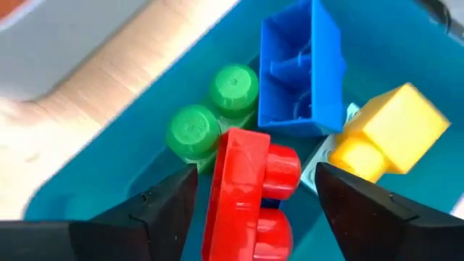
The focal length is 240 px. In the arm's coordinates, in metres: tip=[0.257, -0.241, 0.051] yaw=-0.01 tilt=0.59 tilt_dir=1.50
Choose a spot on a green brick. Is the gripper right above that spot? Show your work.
Green brick: at (210, 119)
Spot straight below the gripper: (254, 172)
Gap right in the picture ≈ -0.021 m
Gap up in the picture ≈ 0.027 m
Picture right, in the arm's axes = (cos(yaw), sin(yaw)) = (cos(-0.01), sin(-0.01)) = (1.000, -0.010)
Picture up, in the arm's axes = (-sin(yaw), cos(yaw)) = (0.010, 1.000)
Move = gap right × picture right + gap up × picture up = -0.021 × (1.000, -0.010) + 0.027 × (0.010, 1.000) = (-0.021, 0.027) m
Target = tip + move = (0.257, -0.241) + (-0.021, 0.027) = (0.236, -0.214) m
Length of the move = √((-0.021)² + 0.027²) = 0.034 m
Lined up (within 0.02 m)? 0.034 ≥ 0.02, so no
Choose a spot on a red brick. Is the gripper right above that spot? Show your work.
Red brick: at (249, 189)
Spot straight below the gripper: (254, 172)
Gap right in the picture ≈ -0.003 m
Gap up in the picture ≈ -0.008 m
Picture right, in the arm's axes = (cos(yaw), sin(yaw)) = (cos(-0.01), sin(-0.01)) = (1.000, -0.010)
Picture up, in the arm's axes = (-sin(yaw), cos(yaw)) = (0.010, 1.000)
Move = gap right × picture right + gap up × picture up = -0.003 × (1.000, -0.010) + (-0.008) × (0.010, 1.000) = (-0.003, -0.008) m
Target = tip + move = (0.257, -0.241) + (-0.003, -0.008) = (0.254, -0.249) m
Length of the move = √((-0.003)² + (-0.008)²) = 0.009 m
Lined up (within 0.02 m)? 0.009 < 0.02, so yes
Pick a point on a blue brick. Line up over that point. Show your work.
Blue brick: at (297, 72)
Spot straight below the gripper: (254, 172)
Gap right in the picture ≈ 0.023 m
Gap up in the picture ≈ 0.051 m
Picture right, in the arm's axes = (cos(yaw), sin(yaw)) = (cos(-0.01), sin(-0.01)) = (1.000, -0.010)
Picture up, in the arm's axes = (-sin(yaw), cos(yaw)) = (0.010, 1.000)
Move = gap right × picture right + gap up × picture up = 0.023 × (1.000, -0.010) + 0.051 × (0.010, 1.000) = (0.024, 0.051) m
Target = tip + move = (0.257, -0.241) + (0.024, 0.051) = (0.281, -0.190) m
Length of the move = √(0.024² + 0.051²) = 0.056 m
Lined up already (within 0.02 m)? 0.056 ≥ 0.02, so no
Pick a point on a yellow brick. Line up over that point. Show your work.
Yellow brick: at (387, 134)
Spot straight below the gripper: (254, 172)
Gap right in the picture ≈ 0.066 m
Gap up in the picture ≈ 0.019 m
Picture right, in the arm's axes = (cos(yaw), sin(yaw)) = (cos(-0.01), sin(-0.01)) = (1.000, -0.010)
Picture up, in the arm's axes = (-sin(yaw), cos(yaw)) = (0.010, 1.000)
Move = gap right × picture right + gap up × picture up = 0.066 × (1.000, -0.010) + 0.019 × (0.010, 1.000) = (0.066, 0.018) m
Target = tip + move = (0.257, -0.241) + (0.066, 0.018) = (0.323, -0.223) m
Length of the move = √(0.066² + 0.018²) = 0.068 m
Lined up already (within 0.02 m)? 0.068 ≥ 0.02, so no
